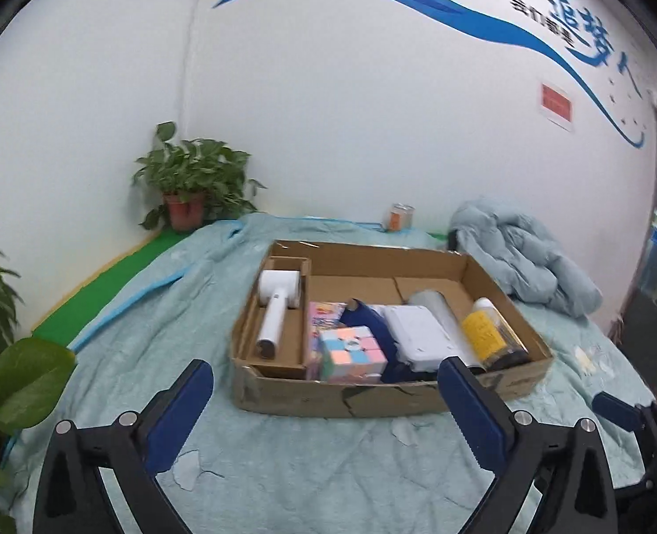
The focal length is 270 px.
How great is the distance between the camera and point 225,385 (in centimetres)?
34.4

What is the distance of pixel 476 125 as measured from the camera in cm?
92.4

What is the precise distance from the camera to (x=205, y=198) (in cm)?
87.6

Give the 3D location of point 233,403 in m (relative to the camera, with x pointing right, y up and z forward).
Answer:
(-0.129, -0.184, 0.319)

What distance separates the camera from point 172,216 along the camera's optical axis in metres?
0.822

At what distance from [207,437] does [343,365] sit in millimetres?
196

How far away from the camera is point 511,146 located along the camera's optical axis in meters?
0.961

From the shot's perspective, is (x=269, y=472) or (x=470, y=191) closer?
(x=269, y=472)

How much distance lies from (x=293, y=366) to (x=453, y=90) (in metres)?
1.148

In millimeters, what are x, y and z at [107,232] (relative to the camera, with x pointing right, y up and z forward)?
(-669, 113, 623)

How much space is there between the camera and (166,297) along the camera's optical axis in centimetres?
47.3

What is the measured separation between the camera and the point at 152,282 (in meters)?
0.512

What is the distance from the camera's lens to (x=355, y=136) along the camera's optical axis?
3.081 feet

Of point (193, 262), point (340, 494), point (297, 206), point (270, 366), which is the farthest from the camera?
point (297, 206)

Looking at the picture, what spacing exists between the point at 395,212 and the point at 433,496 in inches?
36.68

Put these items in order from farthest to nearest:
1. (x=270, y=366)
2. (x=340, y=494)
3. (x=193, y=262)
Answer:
1. (x=193, y=262)
2. (x=270, y=366)
3. (x=340, y=494)

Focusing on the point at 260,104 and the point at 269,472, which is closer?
the point at 269,472

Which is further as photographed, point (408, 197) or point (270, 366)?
point (408, 197)

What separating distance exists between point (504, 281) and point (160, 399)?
2.516 feet

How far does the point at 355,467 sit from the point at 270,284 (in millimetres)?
297

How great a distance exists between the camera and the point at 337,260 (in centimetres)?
65.1

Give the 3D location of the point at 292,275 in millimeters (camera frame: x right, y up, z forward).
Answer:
(-60, -14, 447)

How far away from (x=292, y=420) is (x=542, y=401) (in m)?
0.415
